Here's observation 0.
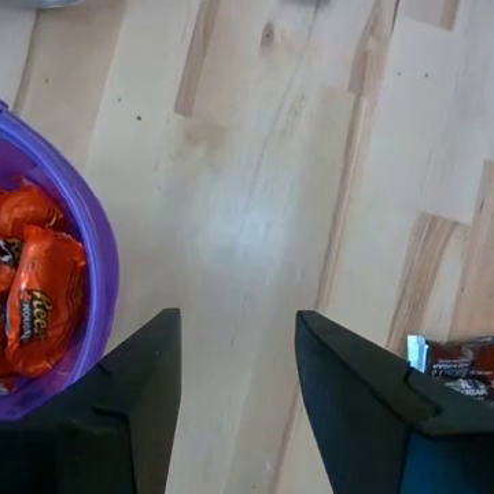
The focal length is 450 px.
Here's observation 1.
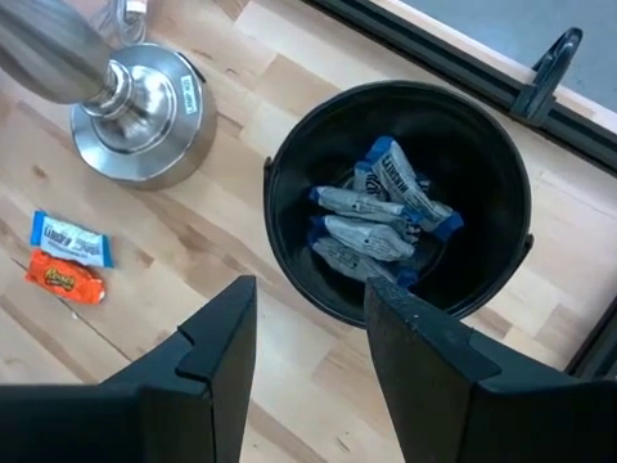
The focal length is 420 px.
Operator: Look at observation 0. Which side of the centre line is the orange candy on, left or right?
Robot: left
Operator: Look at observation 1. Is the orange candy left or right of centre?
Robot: left
